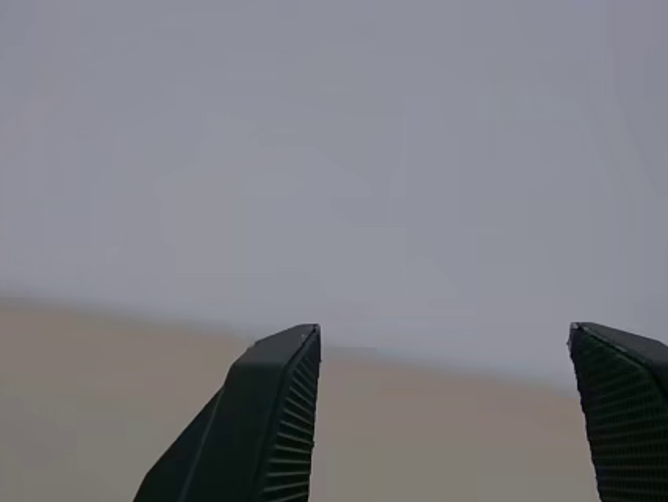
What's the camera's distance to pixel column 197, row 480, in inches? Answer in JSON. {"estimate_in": 2.5}
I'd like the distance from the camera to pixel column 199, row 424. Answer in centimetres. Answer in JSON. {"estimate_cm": 7.1}
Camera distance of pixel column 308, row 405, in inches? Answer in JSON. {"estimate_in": 3.3}
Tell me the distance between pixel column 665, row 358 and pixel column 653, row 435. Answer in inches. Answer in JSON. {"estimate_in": 0.4}
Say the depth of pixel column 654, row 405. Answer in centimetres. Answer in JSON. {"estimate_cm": 7.1}
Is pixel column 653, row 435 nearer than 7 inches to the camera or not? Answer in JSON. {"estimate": true}
